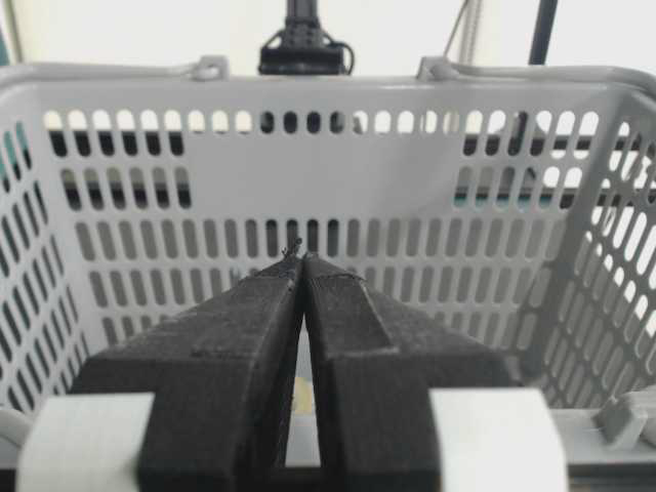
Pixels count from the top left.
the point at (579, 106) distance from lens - 38.7 cm.
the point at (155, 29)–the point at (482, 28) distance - 42.8 cm.
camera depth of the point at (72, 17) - 84.6 cm.
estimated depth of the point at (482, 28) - 85.1 cm.
